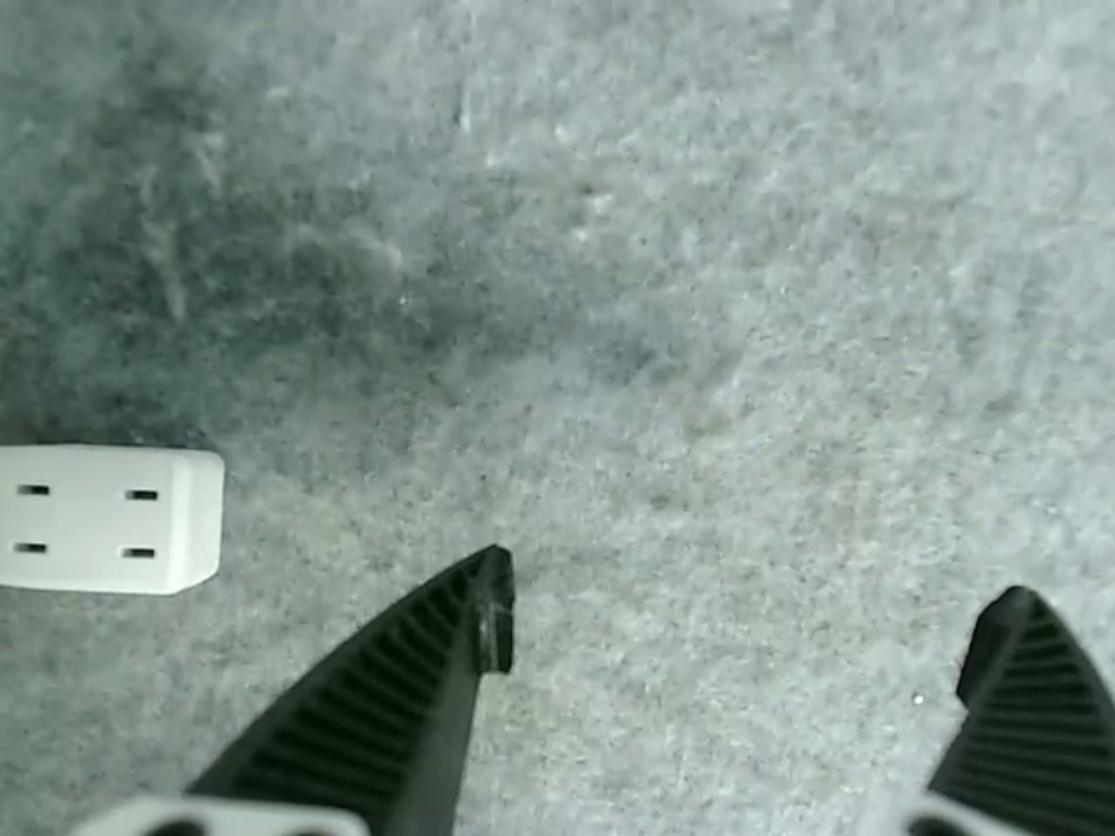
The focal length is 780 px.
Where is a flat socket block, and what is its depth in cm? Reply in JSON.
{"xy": [107, 518], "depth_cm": 15.8}
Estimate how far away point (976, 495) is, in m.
0.18
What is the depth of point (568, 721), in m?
0.18
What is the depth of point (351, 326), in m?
0.17
